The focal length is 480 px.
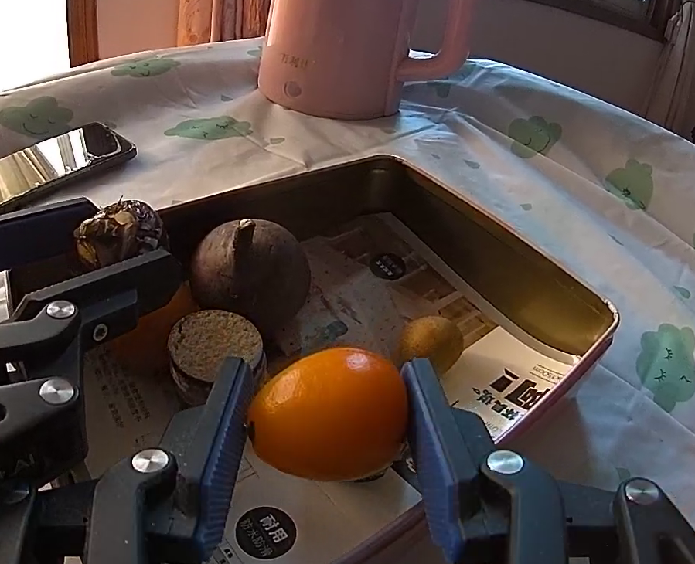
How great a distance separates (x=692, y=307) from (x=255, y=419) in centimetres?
29.1

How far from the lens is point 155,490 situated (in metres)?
0.07

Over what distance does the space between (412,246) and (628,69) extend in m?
2.07

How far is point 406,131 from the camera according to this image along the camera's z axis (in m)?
0.39

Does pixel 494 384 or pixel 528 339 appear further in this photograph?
pixel 528 339

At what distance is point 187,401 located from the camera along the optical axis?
0.15 metres

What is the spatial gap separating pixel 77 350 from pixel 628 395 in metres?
0.23

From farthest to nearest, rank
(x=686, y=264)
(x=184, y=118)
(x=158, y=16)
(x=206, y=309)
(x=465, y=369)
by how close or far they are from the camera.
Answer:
(x=158, y=16), (x=184, y=118), (x=686, y=264), (x=465, y=369), (x=206, y=309)

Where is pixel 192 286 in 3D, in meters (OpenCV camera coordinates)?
(-0.060, 0.002, 0.178)

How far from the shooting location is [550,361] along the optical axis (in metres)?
0.20

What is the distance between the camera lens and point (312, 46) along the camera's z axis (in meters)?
0.37

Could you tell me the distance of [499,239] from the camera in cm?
21.1

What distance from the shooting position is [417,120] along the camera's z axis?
411 mm

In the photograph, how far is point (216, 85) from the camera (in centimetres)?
41.2

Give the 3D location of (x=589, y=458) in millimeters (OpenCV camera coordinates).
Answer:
(100, 74, 169)

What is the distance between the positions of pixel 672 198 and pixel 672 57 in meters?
2.04

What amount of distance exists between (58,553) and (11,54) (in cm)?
114.2

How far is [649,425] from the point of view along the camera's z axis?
18.3cm

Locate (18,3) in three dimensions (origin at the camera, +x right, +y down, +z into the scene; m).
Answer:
(-0.712, -0.596, 0.712)

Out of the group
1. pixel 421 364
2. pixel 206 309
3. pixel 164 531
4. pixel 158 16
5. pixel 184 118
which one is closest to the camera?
pixel 164 531

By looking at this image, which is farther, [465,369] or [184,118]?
[184,118]

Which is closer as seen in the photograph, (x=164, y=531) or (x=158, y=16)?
(x=164, y=531)

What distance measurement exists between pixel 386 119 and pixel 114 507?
15.84 inches
